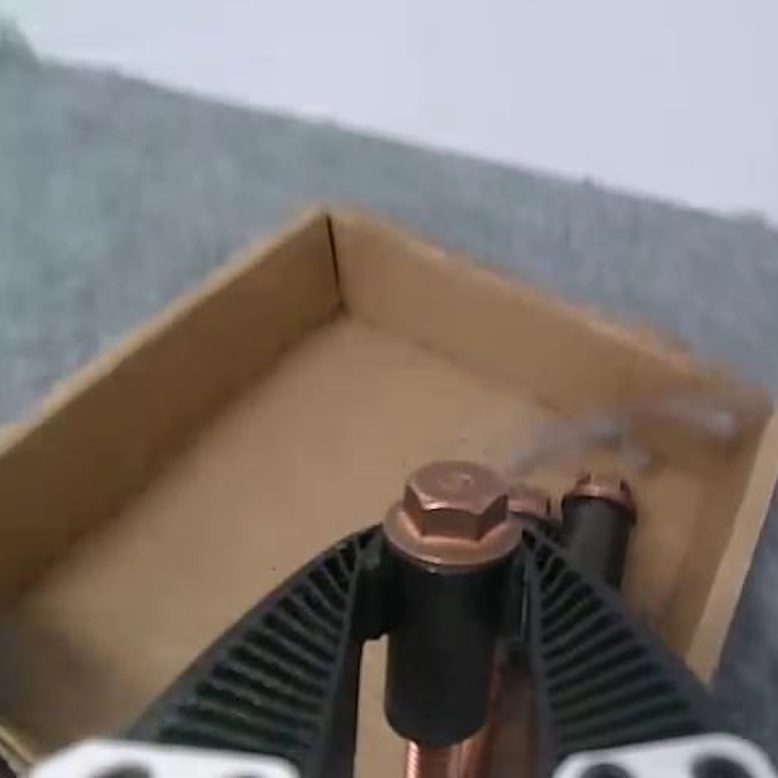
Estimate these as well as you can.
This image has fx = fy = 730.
Wider than 0.9 cm? I mean the copper bolt at x=448, y=519.
=> yes
depth of the cardboard box
Use cm.
=> 22.0 cm
